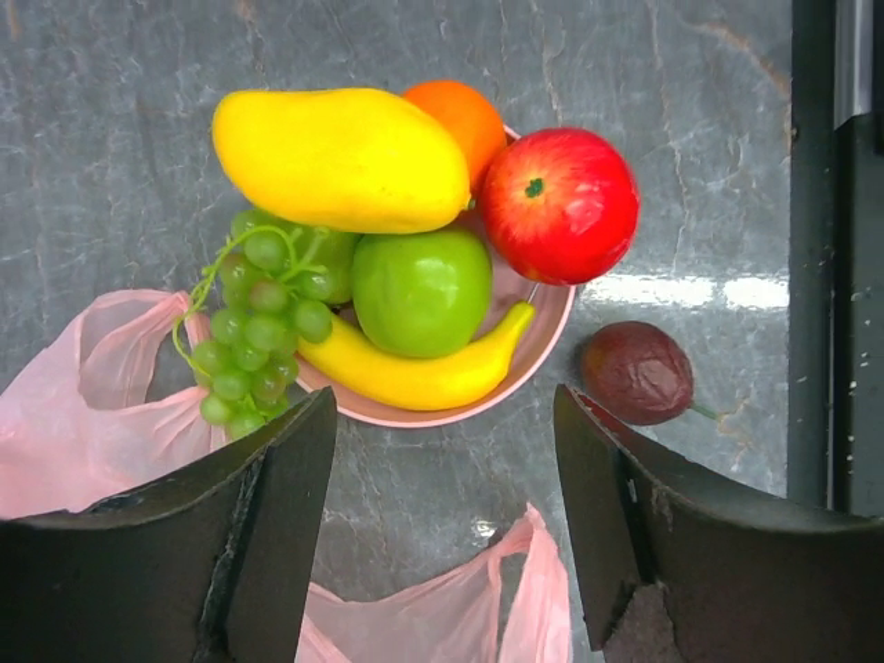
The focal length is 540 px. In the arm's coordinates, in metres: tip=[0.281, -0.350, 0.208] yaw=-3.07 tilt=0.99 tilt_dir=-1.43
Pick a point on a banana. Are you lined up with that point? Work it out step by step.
Banana: at (452, 380)
Spot straight below the gripper: (477, 396)
Gap right in the picture ≈ -0.013 m
Gap up in the picture ≈ 0.009 m
Picture right, in the arm's axes = (cos(yaw), sin(yaw)) = (cos(-3.07), sin(-3.07)) = (-0.997, -0.072)
Picture up, in the arm's axes = (-sin(yaw), cos(yaw)) = (0.072, -0.997)
Move = gap right × picture right + gap up × picture up = -0.013 × (-0.997, -0.072) + 0.009 × (0.072, -0.997) = (0.014, -0.008) m
New position = tip + move = (0.281, -0.350) + (0.014, -0.008) = (0.295, -0.358) m
Length of the move = √(0.014² + (-0.008)²) = 0.016 m
Lined up (within 0.02 m)? 0.016 < 0.02, so yes
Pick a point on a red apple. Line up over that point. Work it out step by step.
Red apple: at (560, 194)
Spot straight below the gripper: (477, 396)
Gap right in the picture ≈ 0.043 m
Gap up in the picture ≈ 0.092 m
Picture right, in the arm's axes = (cos(yaw), sin(yaw)) = (cos(-3.07), sin(-3.07)) = (-0.997, -0.072)
Picture up, in the arm's axes = (-sin(yaw), cos(yaw)) = (0.072, -0.997)
Move = gap right × picture right + gap up × picture up = 0.043 × (-0.997, -0.072) + 0.092 × (0.072, -0.997) = (-0.036, -0.095) m
New position = tip + move = (0.281, -0.350) + (-0.036, -0.095) = (0.245, -0.445) m
Length of the move = √((-0.036)² + (-0.095)²) = 0.102 m
Lined up to begin with (within 0.02 m)? 0.102 ≥ 0.02, so no
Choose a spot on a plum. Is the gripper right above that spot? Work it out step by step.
Plum: at (637, 373)
Spot straight below the gripper: (477, 396)
Gap right in the picture ≈ 0.085 m
Gap up in the picture ≈ 0.012 m
Picture right, in the arm's axes = (cos(yaw), sin(yaw)) = (cos(-3.07), sin(-3.07)) = (-0.997, -0.072)
Picture up, in the arm's axes = (-sin(yaw), cos(yaw)) = (0.072, -0.997)
Move = gap right × picture right + gap up × picture up = 0.085 × (-0.997, -0.072) + 0.012 × (0.072, -0.997) = (-0.084, -0.018) m
New position = tip + move = (0.281, -0.350) + (-0.084, -0.018) = (0.197, -0.368) m
Length of the move = √((-0.084)² + (-0.018)²) = 0.086 m
Lined up (within 0.02 m)? 0.086 ≥ 0.02, so no
